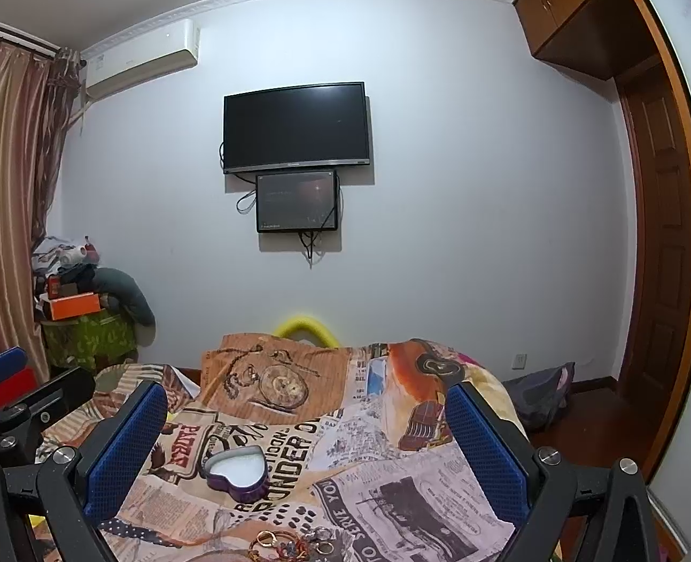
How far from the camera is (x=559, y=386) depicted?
1341 mm

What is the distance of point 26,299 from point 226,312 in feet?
4.01

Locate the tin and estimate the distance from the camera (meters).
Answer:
(236, 470), 0.423 meters

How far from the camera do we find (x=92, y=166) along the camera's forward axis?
1.61 meters

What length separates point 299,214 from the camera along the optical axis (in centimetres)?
154.1

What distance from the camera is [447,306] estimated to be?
164.1cm

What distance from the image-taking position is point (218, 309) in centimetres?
169.1

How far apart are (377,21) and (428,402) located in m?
1.89

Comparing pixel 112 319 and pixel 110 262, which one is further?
pixel 110 262

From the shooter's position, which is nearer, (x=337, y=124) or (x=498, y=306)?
(x=337, y=124)

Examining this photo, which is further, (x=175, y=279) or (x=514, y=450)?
(x=175, y=279)

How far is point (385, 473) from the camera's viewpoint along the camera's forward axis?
42.2cm

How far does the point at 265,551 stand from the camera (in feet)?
0.85

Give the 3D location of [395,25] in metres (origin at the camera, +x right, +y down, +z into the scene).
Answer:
(0.334, -1.430, 1.442)

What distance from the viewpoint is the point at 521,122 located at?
1489 millimetres

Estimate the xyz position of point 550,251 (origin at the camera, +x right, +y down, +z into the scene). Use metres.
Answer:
(1.143, -0.169, 1.576)

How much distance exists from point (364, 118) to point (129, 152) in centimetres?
140.7

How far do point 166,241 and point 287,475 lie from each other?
5.261 feet

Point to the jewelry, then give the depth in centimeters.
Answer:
(289,544), 27.4 centimeters
